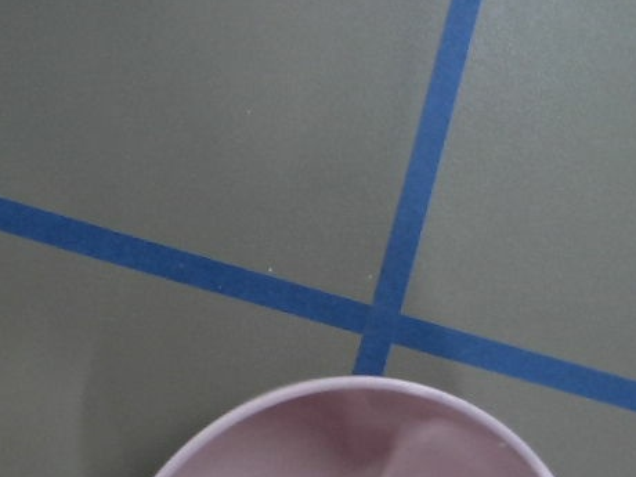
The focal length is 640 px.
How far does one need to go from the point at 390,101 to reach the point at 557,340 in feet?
0.33

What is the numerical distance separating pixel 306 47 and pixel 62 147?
0.279 feet

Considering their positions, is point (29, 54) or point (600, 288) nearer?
point (29, 54)

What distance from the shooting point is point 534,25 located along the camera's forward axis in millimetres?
221

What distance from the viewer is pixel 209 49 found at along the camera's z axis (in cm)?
20.8

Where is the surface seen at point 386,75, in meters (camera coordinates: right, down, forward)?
(0.023, -0.054, 0.215)

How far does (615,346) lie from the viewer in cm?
22.3

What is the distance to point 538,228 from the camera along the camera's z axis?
0.22 m

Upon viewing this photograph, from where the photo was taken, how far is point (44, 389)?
20.1 cm

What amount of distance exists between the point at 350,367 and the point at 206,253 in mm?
60

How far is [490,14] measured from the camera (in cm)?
21.9

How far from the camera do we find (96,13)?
0.20 meters

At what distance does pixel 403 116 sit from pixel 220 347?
97 mm

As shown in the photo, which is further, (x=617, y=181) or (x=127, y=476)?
(x=617, y=181)

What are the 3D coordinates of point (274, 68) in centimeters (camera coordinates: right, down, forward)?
(-1.4, -5.6, 21.0)

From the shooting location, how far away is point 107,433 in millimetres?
202

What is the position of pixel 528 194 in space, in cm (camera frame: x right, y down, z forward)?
(7.2, -1.5, 22.0)

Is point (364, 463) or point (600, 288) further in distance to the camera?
point (600, 288)

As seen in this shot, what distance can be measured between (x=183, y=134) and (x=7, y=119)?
0.06m

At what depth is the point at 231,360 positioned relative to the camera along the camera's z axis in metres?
0.21

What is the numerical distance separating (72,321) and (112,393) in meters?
0.03
